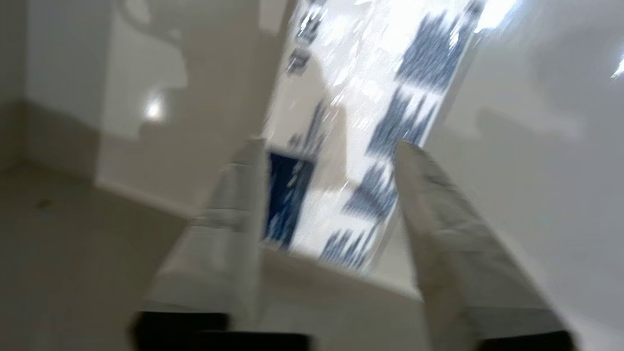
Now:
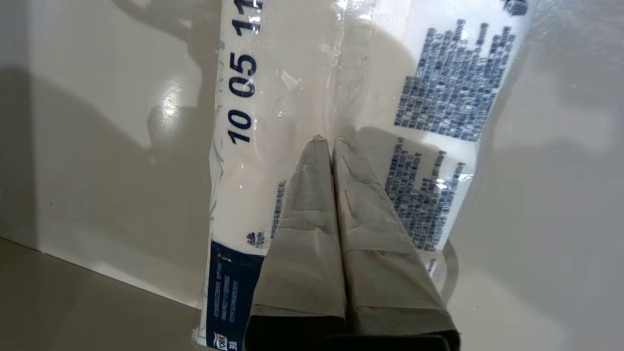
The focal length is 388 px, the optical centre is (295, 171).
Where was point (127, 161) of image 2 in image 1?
[174, 106]
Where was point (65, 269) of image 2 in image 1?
[118, 194]
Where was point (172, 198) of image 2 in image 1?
[207, 134]
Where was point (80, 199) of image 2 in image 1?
[135, 137]
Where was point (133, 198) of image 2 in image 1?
[177, 135]
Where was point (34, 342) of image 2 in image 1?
[105, 235]
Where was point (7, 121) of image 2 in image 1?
[84, 76]
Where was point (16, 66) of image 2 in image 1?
[98, 34]
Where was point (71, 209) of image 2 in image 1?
[126, 146]
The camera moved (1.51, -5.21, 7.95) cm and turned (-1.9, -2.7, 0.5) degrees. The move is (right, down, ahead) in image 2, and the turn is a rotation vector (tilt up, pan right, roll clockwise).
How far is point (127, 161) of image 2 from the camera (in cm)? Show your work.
In image 1: (174, 106)
Lens distortion: small
Without the rotation = (174, 106) rotated by (1.9, 2.7, -0.5) degrees = (193, 95)
Disparity in x = 193 - 127 = 66 px
Pixels from centre = 193 - 295 = -102 px
Depth = (focal length · move right - pixels from centre · move ahead) / disparity = (388 · 1.51 - (-102) · 7.95) / 66 = (585.88 - (-810.9)) / 66 = 1396.78 / 66 = 21.2 cm
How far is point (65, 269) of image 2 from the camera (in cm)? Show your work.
In image 1: (118, 194)
Lens distortion: small
Without the rotation = (118, 194) rotated by (1.9, 2.7, -0.5) degrees = (140, 182)
Disparity in y = 182 - 269 = -87 px
Pixels from centre = 182 - 171 = 11 px
Depth = (focal length · move down - pixels from centre · move ahead) / disparity = (388 · (-5.21) - 11 · 7.95) / (-87) = (-2021.48 - 87.45) / (-87) = -2108.93 / (-87) = 24.2 cm
